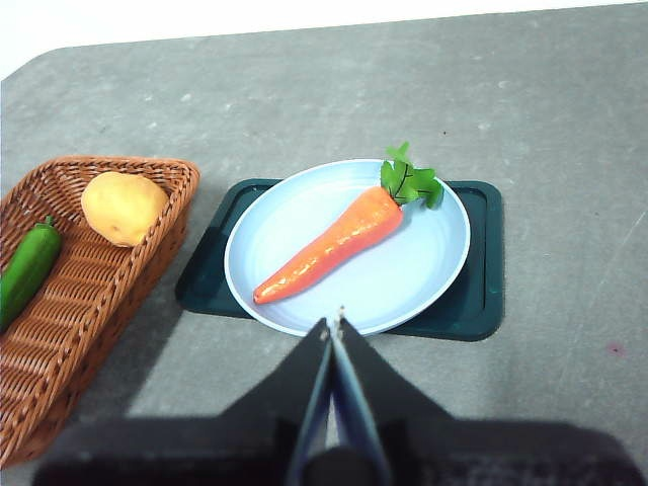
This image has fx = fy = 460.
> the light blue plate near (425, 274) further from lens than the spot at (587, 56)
no
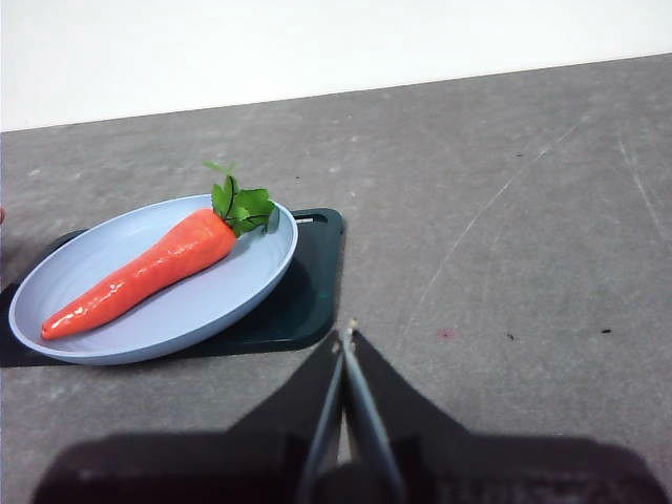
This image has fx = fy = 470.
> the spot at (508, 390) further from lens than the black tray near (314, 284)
no
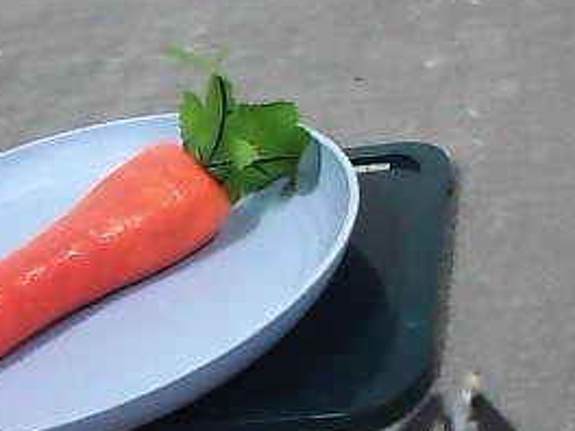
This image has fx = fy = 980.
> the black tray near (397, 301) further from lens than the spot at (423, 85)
no
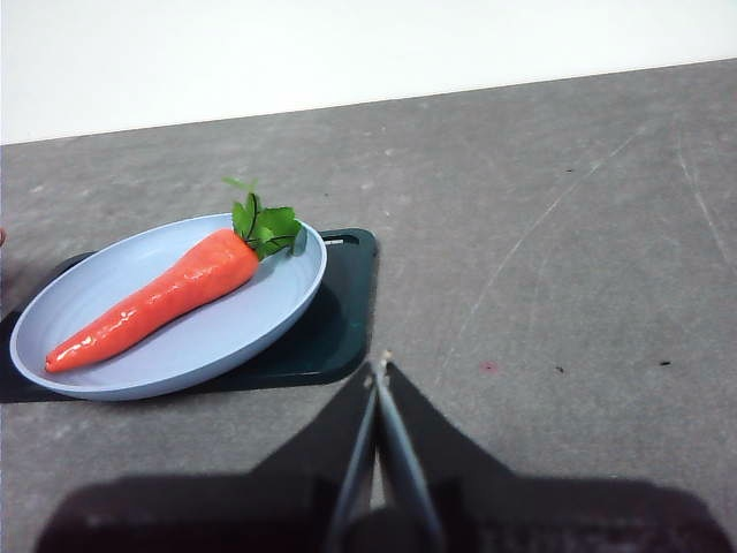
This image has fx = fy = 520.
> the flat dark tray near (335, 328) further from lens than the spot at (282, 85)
no
